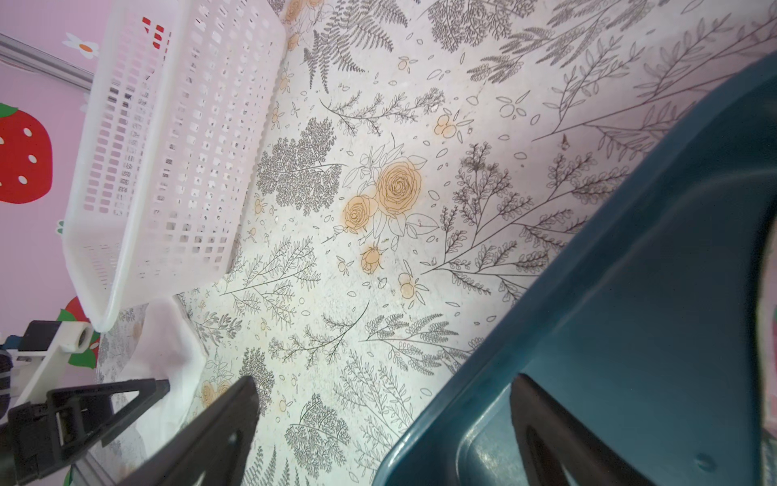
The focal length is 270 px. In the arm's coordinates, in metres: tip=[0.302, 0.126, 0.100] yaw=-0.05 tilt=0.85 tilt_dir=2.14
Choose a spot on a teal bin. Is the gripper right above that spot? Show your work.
Teal bin: at (629, 331)
Spot straight below the gripper: (460, 349)
Error right in the picture ≈ 0.080 m
Error up in the picture ≈ 0.015 m
Picture right, in the arm's axes = (cos(yaw), sin(yaw)) = (cos(-0.05), sin(-0.05)) = (0.999, -0.050)
Picture up, in the arm's axes = (-sin(yaw), cos(yaw)) = (0.050, 0.999)
Move = error right · picture right + error up · picture up = 0.080 · (0.999, -0.050) + 0.015 · (0.050, 0.999) = (0.081, 0.011) m
Goal = tip + move = (0.302, 0.126) + (0.081, 0.011) = (0.383, 0.137) m
Distance to move = √(0.081² + 0.011²) = 0.082 m
Lined up (within 0.02 m)? 0.082 ≥ 0.02, so no
